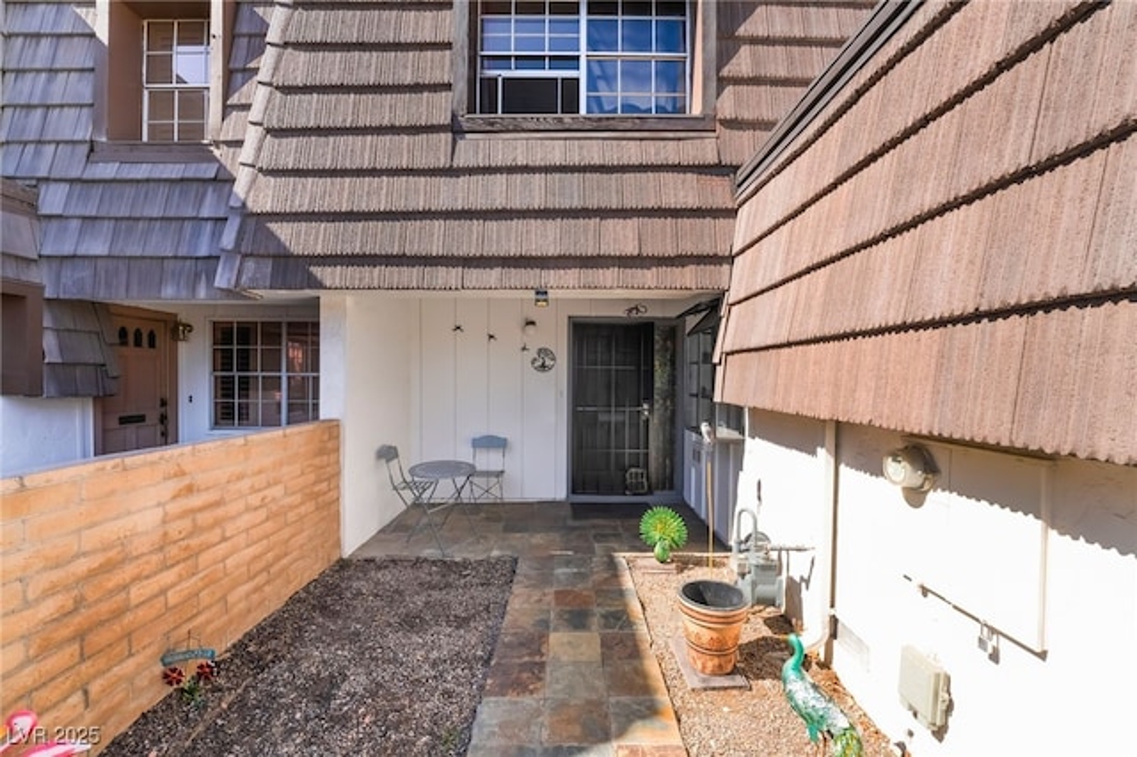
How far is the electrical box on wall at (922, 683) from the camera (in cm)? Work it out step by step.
Endpoints: (926, 653), (926, 729)
Real size ≈ 29.1 cm
Apparent size = 729 - 653 = 76 px
Focal length ≈ 500 px
Distance = focal length * real size / apparent size = 500 * 29.1 / 76 = 191.4 cm
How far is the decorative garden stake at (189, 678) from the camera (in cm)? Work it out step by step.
Endpoints: (189, 647), (189, 704)
Real size ≈ 28.3 cm
Apparent size = 704 - 647 = 57 px
Distance = focal length * real size / apparent size = 500 * 28.3 / 57 = 248.2 cm
